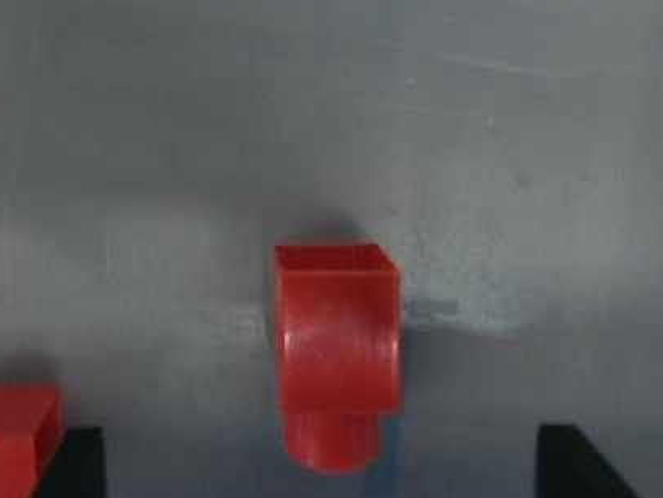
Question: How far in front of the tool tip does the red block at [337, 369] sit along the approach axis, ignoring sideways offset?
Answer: 2.8 cm

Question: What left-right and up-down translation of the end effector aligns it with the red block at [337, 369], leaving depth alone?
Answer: 0.5 cm right; 0.5 cm up

